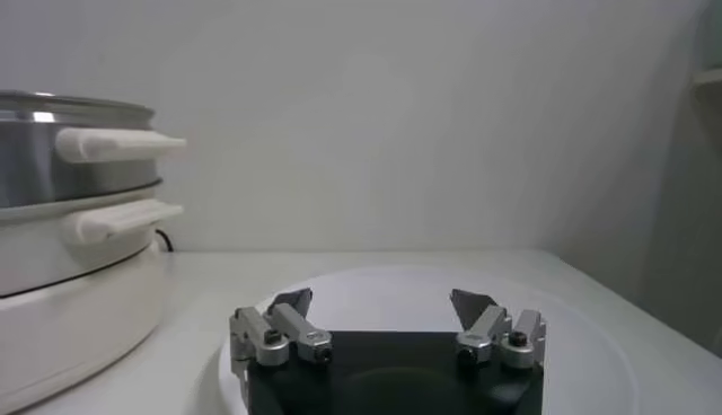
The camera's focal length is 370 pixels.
How far away does the spot at <674, 376> sit from the point where this was shot in inches? 12.0 in
How far is the spot at <689, 53> away from the spot at <674, 376> in inches? 21.7 in
For this image, determine the depth of the spot at <385, 305>. [inches] 16.7 in
Find the distance between the spot at <337, 391> and the camera. [inches] 4.9 in
I'd like the distance from the camera to the spot at <689, 53>. [inches] 23.2 in
I'd like the distance from the camera to the spot at <606, 224>. [inches] 25.6 in
